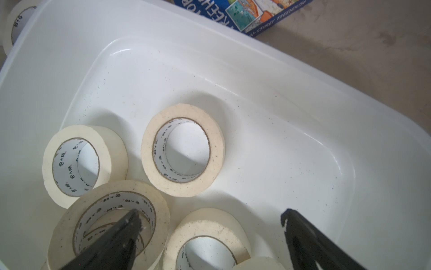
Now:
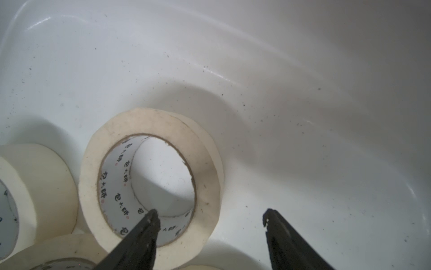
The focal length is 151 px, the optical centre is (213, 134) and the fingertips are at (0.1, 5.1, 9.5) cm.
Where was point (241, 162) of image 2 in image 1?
[236, 140]
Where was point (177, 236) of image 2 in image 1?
[198, 176]
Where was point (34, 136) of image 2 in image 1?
[102, 121]
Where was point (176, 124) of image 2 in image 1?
[201, 112]
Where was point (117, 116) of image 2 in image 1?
[168, 107]
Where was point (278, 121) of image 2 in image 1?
[258, 116]
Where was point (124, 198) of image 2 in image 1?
[163, 160]
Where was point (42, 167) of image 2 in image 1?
[113, 139]
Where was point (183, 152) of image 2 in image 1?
[204, 128]
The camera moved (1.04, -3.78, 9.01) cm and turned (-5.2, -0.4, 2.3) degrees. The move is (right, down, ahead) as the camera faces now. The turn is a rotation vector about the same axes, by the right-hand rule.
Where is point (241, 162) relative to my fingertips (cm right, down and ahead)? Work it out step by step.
Match in image 1: (236, 140)
Lens distortion: small
Corrected for the turn = (236, 140) rotated by (5.2, 0.4, -2.3) degrees = (237, 125)
Shift in y = 125 − 162 = -37 px
Pixels from centre = 125 − 134 = -9 px
Depth = (focal length × move down − pixels from centre × move ahead) ÷ shift = (151 × (-3.78) − (-9) × 9.01) ÷ (-37) = (-570.78 − (-81.09)) ÷ (-37) = -489.69 ÷ (-37) = 13.2 cm
Right of the camera ≈ 2.5 cm
Down from the camera ≈ 2.3 cm
Offset = (right, down, depth) − fingertips = (2.5, 2.3, 13.2) − (0.1, 5.1, 9.5) = (2.4, -2.8, 3.7) cm
Is that point where the fingertips would close? no
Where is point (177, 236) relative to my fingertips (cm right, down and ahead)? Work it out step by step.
Match in image 1: (198, 176)
Lens distortion: small
Corrected for the turn = (198, 176) rotated by (5.2, 0.4, -2.3) degrees = (201, 162)
Shift in y = 162 − 236 = -74 px
Pixels from centre = 162 − 134 = 28 px
Depth = (focal length × move down − pixels from centre × move ahead) ÷ shift = (151 × (-3.78) − 28 × 9.01) ÷ (-74) = (-570.78 − 252.28) ÷ (-74) = -823.06 ÷ (-74) = 11.1 cm
Right of the camera ≈ -2.6 cm
Down from the camera ≈ 7.0 cm
Offset = (right, down, depth) − fingertips = (-2.6, 7.0, 11.1) − (0.1, 5.1, 9.5) = (-2.7, 1.9, 1.6) cm
Is that point where the fingertips would close? no
